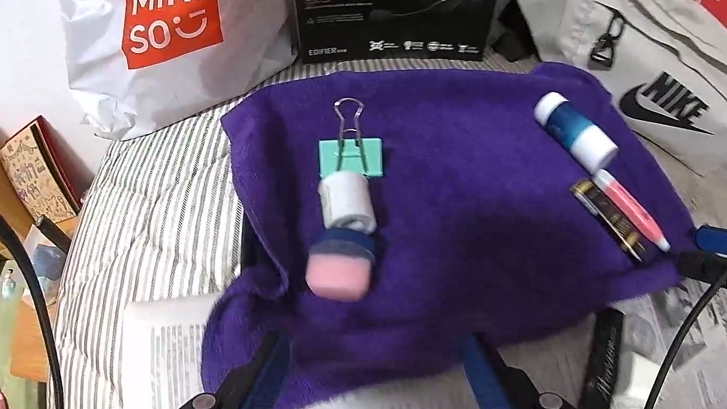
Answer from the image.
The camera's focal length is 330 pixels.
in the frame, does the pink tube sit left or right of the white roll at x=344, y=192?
Right.
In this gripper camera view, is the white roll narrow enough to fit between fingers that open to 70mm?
Yes.
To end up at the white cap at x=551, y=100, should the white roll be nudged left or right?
Right.
